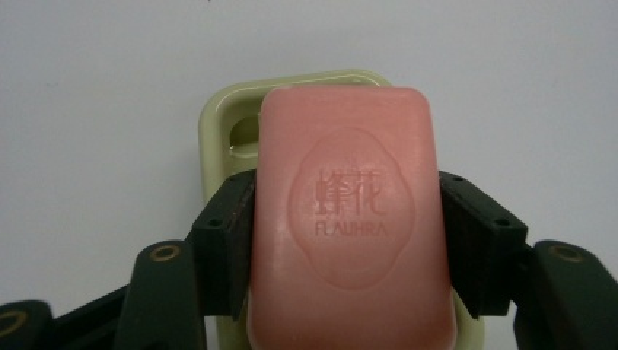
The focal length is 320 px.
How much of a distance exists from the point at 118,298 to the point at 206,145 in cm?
6.7

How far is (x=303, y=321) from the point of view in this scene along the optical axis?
0.069 m

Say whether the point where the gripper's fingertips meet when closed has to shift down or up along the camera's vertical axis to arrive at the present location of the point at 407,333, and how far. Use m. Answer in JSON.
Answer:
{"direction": "down", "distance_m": 0.027}

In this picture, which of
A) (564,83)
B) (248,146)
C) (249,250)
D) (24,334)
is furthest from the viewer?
(564,83)

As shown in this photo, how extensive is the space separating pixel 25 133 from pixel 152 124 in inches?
2.30

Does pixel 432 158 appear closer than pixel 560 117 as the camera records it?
Yes

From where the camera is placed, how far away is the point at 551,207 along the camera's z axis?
5.98 inches

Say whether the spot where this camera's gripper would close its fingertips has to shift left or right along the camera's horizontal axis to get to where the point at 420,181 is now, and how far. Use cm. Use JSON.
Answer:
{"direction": "right", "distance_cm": 1.7}

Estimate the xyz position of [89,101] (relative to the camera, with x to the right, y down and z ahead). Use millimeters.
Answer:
(-111, -37, 158)

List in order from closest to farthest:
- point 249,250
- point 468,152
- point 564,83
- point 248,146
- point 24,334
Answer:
point 24,334
point 249,250
point 248,146
point 468,152
point 564,83

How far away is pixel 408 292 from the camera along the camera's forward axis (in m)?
0.071

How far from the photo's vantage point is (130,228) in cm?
13.6

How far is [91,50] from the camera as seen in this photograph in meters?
0.170

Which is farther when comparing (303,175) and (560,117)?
(560,117)

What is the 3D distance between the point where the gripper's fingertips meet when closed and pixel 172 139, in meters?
0.089

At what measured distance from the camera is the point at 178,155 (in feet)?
0.493

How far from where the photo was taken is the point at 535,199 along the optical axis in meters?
0.153

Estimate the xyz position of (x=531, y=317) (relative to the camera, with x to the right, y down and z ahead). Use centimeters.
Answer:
(4.5, 2.9, 6.4)

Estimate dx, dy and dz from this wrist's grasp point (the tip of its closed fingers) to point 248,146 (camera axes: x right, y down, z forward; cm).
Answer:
(-3.6, -2.0, 2.6)

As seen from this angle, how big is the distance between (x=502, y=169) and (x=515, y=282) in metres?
0.107

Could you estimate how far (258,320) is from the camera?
0.071 m

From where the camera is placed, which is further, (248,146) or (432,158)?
(248,146)

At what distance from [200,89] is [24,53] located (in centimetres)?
9.6

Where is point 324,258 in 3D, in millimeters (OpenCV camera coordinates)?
(3, 18, 70)

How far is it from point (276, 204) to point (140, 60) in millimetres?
146

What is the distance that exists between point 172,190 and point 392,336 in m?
0.113

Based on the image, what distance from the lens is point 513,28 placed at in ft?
0.645
